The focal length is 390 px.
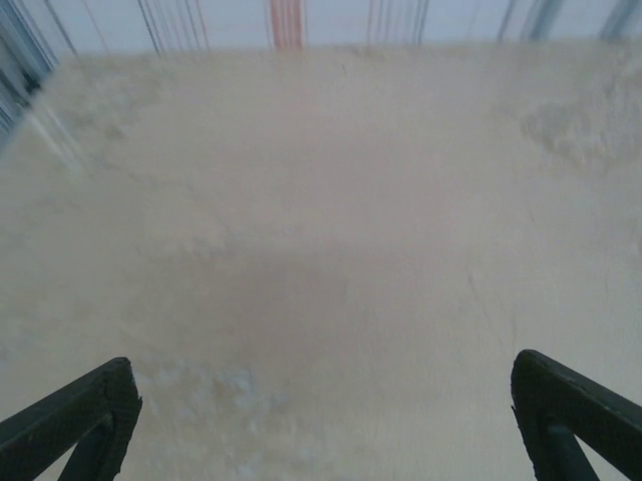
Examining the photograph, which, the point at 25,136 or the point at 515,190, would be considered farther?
the point at 25,136

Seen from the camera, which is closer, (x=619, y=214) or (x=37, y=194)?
(x=619, y=214)

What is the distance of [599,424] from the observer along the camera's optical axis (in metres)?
0.066

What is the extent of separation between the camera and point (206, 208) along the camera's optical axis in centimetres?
29.3

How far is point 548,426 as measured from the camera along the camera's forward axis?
8.0cm

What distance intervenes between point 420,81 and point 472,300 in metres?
0.232

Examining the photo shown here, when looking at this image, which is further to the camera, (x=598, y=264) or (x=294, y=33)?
(x=294, y=33)

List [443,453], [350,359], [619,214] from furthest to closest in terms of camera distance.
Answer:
[619,214] > [350,359] > [443,453]

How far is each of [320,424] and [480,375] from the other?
0.094 metres

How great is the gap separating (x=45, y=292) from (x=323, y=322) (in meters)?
0.185

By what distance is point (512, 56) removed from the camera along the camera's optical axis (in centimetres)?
40.1

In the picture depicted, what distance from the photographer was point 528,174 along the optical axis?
1.007 ft

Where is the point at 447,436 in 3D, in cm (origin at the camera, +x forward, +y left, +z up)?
(20.2, -6.8, -10.4)

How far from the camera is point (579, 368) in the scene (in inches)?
8.71

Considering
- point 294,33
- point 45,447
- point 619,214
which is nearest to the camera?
point 45,447

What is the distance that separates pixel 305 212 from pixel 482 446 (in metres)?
0.181

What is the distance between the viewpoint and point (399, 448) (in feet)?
0.656

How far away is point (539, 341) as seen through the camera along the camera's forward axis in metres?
0.231

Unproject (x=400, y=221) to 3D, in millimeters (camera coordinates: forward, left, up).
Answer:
(282, -60, 12)

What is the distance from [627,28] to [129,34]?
529 mm

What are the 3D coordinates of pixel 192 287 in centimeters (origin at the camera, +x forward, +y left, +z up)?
(25.6, 8.2, -3.2)

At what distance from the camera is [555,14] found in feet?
1.319

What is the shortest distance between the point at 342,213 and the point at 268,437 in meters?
0.155
